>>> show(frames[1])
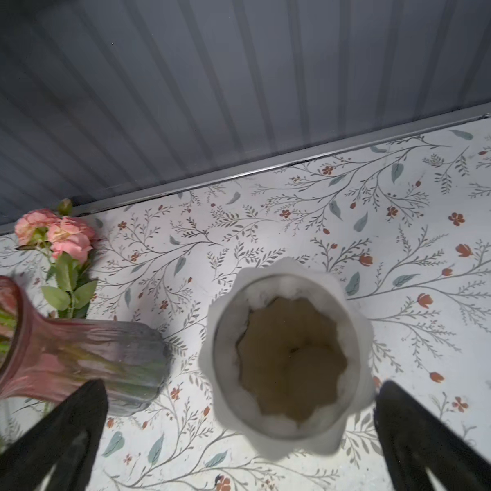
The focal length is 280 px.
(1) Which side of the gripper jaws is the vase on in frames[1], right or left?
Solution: Left.
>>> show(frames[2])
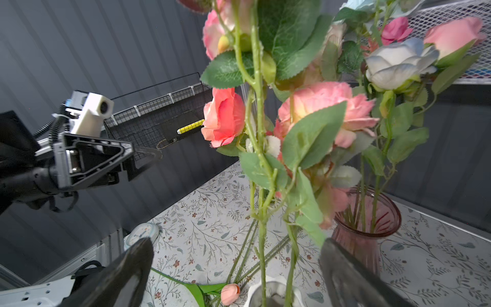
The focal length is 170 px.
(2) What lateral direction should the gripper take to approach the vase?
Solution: Right.
